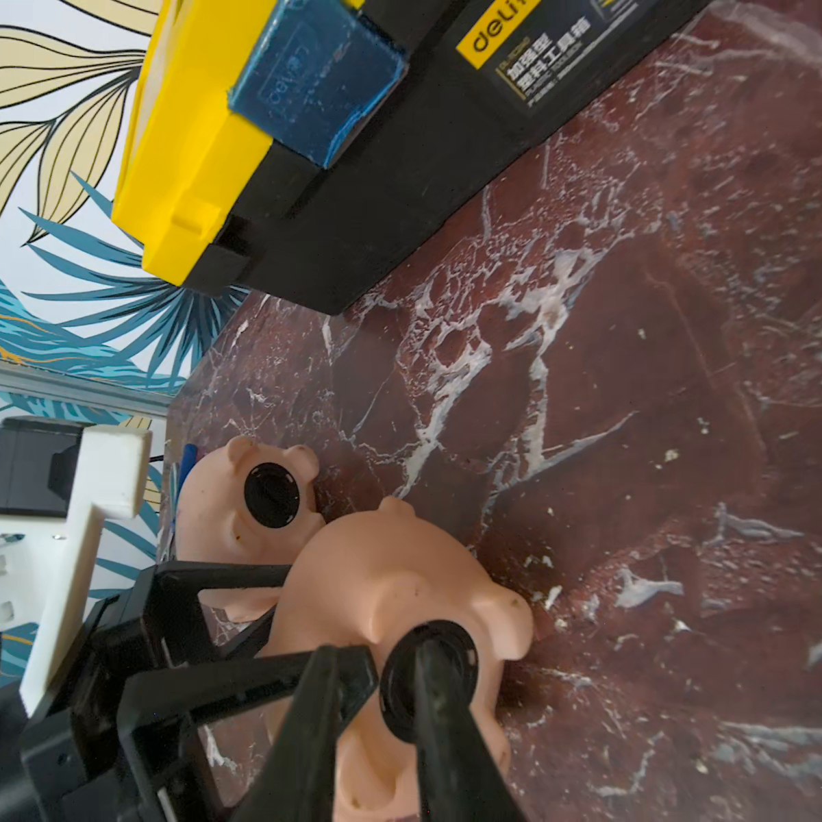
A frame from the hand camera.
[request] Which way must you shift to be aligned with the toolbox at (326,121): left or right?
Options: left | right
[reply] left
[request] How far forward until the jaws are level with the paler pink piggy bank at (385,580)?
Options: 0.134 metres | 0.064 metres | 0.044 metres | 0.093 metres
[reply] 0.064 metres
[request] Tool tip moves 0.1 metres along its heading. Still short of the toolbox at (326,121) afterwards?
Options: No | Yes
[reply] Yes
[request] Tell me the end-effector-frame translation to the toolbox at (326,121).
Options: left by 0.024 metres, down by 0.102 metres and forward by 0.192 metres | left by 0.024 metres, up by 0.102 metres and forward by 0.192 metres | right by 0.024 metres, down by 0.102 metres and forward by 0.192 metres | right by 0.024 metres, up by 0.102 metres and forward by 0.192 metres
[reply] left by 0.024 metres, up by 0.102 metres and forward by 0.192 metres
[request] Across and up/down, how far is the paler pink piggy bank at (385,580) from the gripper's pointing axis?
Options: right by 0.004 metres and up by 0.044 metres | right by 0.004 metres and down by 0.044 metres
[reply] right by 0.004 metres and down by 0.044 metres
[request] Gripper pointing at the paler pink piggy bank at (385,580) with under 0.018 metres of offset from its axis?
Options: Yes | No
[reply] No
